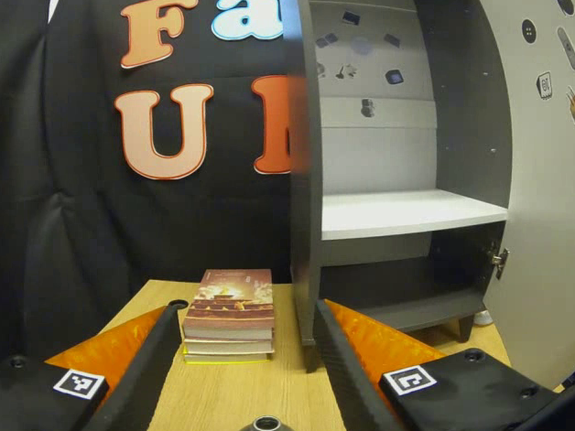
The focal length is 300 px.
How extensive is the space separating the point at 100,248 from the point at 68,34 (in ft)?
2.978

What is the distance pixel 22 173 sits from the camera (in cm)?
60.2

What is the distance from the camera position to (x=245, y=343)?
517 mm

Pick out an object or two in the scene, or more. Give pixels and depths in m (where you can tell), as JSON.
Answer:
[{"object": "worktop", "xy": [225, 403]}, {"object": "cabinet", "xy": [390, 209], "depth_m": 0.494}]

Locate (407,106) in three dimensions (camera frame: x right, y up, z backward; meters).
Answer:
(0.304, 0.285, -0.626)

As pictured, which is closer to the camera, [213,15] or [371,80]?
[371,80]

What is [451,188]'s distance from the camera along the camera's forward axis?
24.11 inches

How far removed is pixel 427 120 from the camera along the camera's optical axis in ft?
2.084

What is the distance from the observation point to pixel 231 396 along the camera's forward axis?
1.418 ft

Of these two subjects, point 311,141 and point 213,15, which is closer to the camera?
point 311,141

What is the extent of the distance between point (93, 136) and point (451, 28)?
1089mm

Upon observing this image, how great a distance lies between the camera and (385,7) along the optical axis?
0.553m

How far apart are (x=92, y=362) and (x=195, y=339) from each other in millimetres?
478

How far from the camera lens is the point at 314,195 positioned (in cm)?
36.5

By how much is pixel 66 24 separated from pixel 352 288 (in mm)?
1319

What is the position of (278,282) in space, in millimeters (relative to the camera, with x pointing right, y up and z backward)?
(-22, -240, -905)

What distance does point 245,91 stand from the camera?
0.751 m

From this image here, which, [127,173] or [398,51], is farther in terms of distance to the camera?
[127,173]
